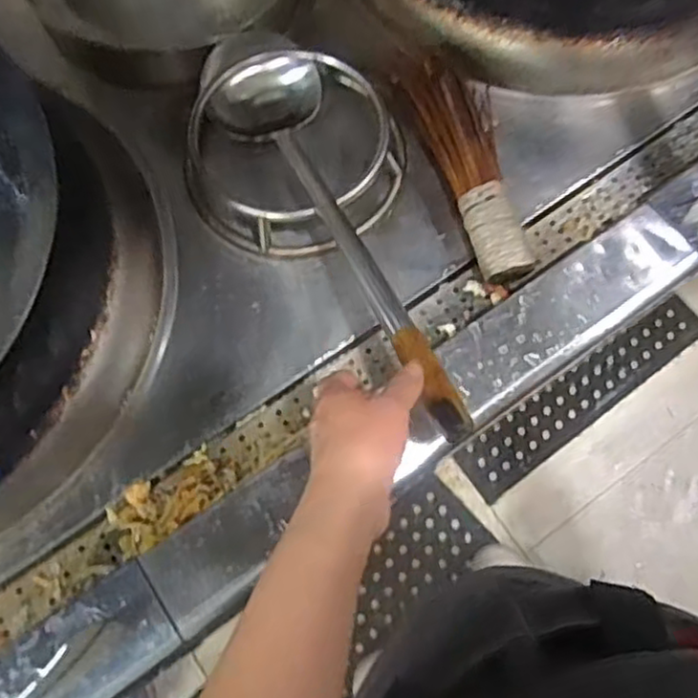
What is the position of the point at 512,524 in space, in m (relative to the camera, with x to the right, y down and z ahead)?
(0.306, 0.329, 1.317)

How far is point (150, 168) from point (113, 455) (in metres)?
0.29

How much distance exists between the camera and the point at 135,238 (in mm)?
670

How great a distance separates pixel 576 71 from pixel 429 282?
26.7 cm

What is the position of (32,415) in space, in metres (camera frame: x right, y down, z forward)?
(-0.261, 0.054, 0.589)

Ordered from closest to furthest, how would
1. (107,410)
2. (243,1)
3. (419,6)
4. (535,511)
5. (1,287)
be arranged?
(1,287) < (107,410) < (419,6) < (243,1) < (535,511)

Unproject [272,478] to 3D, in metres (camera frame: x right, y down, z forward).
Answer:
(-0.063, 0.108, 0.593)

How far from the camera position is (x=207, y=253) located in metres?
0.69

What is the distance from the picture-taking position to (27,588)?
61.4 cm

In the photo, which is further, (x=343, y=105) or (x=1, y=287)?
(x=343, y=105)

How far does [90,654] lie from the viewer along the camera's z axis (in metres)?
0.55

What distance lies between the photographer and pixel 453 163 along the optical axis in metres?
0.67

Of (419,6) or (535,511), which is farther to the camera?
(535,511)

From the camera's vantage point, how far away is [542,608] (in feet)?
1.39

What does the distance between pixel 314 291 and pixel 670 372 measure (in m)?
1.00

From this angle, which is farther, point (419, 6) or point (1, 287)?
point (419, 6)

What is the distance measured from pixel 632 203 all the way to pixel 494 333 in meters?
0.22

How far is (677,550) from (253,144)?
111.0 centimetres

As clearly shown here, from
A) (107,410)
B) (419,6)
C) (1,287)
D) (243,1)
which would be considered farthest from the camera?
(243,1)

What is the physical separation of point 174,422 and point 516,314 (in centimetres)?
32.5

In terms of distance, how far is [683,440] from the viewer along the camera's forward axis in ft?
4.51

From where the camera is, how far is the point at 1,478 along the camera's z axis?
1.943ft

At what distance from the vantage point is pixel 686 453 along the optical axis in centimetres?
136.8
